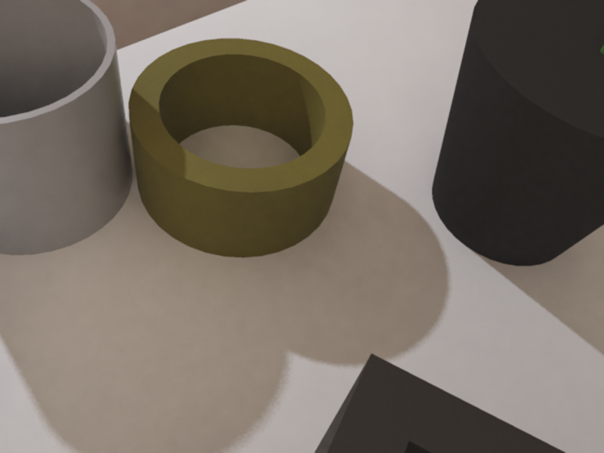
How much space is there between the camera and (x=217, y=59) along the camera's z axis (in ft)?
0.928

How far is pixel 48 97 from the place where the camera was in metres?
0.294

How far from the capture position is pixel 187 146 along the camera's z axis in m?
0.307

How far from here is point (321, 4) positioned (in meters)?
0.408

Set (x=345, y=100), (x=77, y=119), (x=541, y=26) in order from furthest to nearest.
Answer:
(x=345, y=100) > (x=541, y=26) > (x=77, y=119)

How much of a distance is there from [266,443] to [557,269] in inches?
6.84

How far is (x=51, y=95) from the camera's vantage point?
29.3 cm

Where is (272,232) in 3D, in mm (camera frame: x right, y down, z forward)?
(-13, 3, 259)

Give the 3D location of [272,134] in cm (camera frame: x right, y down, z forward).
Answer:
(-1.6, -5.2, 32.2)

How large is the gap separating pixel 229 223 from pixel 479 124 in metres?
0.113

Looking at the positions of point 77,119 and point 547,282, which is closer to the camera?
point 77,119

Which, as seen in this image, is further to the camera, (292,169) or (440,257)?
(440,257)

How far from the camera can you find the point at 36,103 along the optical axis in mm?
296

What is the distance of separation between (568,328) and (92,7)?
0.259 metres

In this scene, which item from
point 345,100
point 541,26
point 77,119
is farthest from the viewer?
point 345,100

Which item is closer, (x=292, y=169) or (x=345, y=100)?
(x=292, y=169)

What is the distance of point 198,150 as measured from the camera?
30.6 cm

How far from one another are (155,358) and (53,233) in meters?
0.071

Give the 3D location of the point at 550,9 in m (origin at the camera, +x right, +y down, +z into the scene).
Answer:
(0.108, -0.094, 0.249)

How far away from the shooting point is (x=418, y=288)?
0.274 meters

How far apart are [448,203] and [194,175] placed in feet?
0.426

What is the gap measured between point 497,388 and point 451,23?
0.907 ft

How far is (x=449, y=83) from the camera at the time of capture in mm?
374
